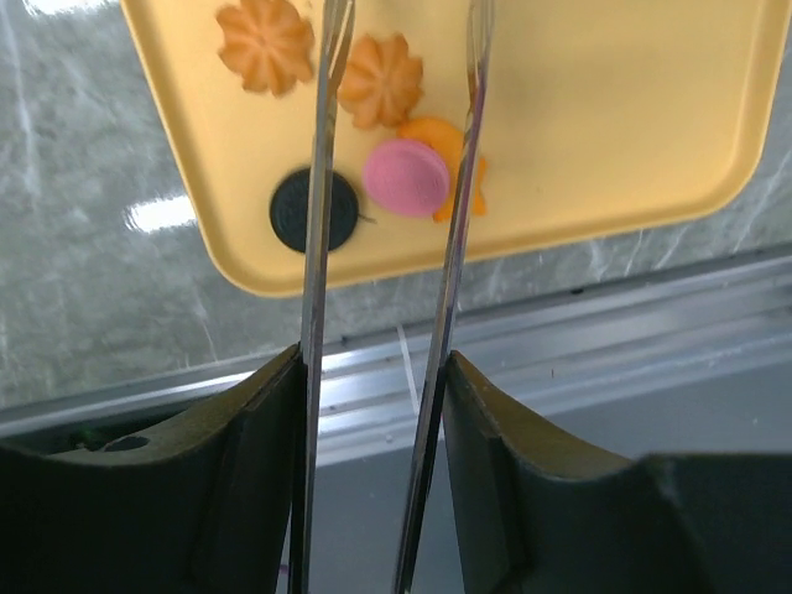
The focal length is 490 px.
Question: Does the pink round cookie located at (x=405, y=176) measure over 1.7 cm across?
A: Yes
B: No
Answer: A

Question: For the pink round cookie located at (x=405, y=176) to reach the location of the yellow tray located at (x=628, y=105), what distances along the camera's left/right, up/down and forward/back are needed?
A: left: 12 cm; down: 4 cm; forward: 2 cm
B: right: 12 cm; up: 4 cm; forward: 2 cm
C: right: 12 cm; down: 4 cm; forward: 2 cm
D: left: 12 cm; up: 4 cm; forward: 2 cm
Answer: B

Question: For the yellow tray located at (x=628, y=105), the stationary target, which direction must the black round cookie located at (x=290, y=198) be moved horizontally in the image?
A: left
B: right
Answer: B

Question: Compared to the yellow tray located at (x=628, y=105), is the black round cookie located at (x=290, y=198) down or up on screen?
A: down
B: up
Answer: A

